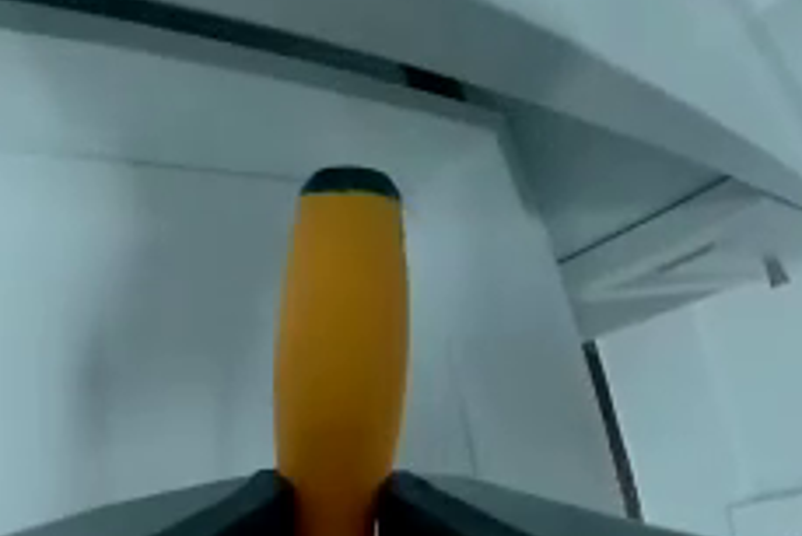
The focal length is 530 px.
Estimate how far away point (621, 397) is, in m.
1.101
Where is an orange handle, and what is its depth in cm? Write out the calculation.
Position in the image: (341, 345)
Endpoints: (278, 413), (401, 423)
Size in the image = √((401 − 278)² + (423 − 413)²) = 123 px
Physical size ≈ 2.4 cm
Depth = focal length × physical size / size in the image = 530 × 2.4 / 123 = 10.3 cm
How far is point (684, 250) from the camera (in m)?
0.272
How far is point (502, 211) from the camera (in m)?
0.284
